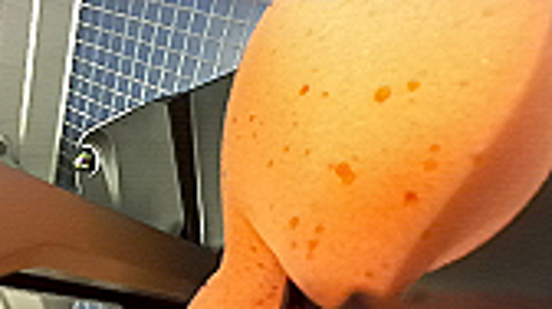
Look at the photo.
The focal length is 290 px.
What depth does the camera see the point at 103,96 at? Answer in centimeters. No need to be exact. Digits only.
87
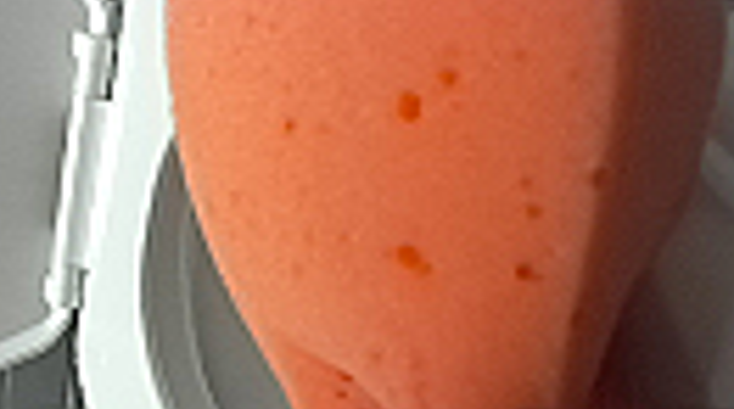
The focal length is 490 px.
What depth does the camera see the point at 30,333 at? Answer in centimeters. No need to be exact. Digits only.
40
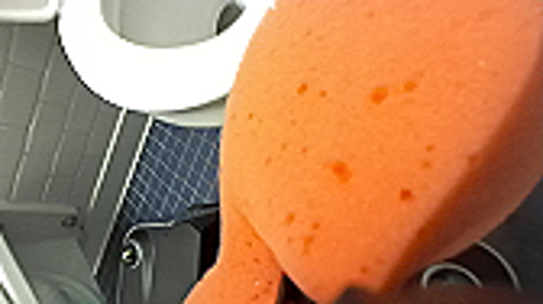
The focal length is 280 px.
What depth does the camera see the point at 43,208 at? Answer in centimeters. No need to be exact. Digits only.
88
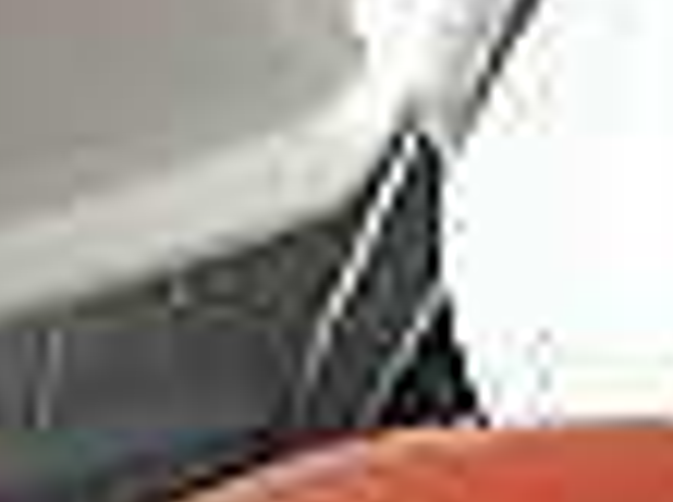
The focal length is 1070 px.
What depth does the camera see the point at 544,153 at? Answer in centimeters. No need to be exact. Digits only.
23
